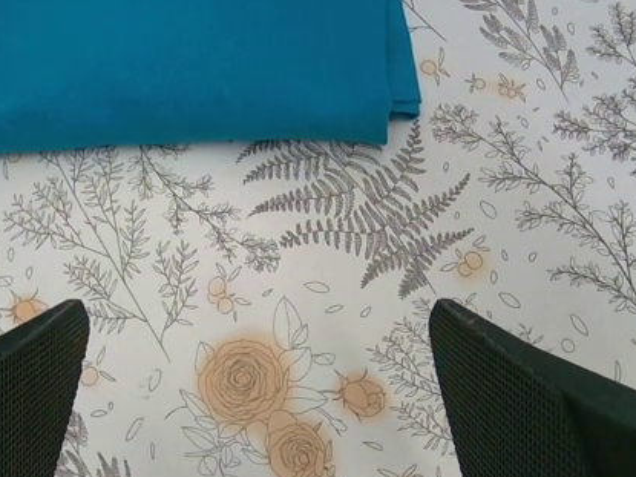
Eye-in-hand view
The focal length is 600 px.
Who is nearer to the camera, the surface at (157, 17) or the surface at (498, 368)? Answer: Closer: the surface at (498, 368)
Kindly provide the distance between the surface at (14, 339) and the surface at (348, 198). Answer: Somewhere around 8.4 inches.
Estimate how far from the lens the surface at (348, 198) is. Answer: Approximately 12.1 inches.
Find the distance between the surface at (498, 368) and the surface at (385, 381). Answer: My estimate is 7.0 inches.
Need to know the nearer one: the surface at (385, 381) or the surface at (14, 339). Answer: The surface at (14, 339) is closer to the camera.
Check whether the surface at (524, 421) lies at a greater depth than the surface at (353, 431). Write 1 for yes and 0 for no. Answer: 0
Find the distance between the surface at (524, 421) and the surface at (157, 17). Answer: About 11.2 inches.
